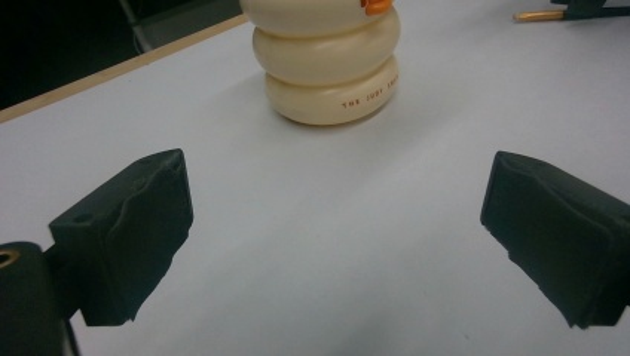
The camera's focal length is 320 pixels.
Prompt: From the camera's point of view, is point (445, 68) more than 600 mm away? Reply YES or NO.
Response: NO

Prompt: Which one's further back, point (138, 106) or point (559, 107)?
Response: Point (138, 106), it's more distant.

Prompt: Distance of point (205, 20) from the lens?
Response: Somewhere near 1624 mm.

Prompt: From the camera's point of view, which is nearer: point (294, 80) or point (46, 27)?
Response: It looks like point (294, 80) is nearer.

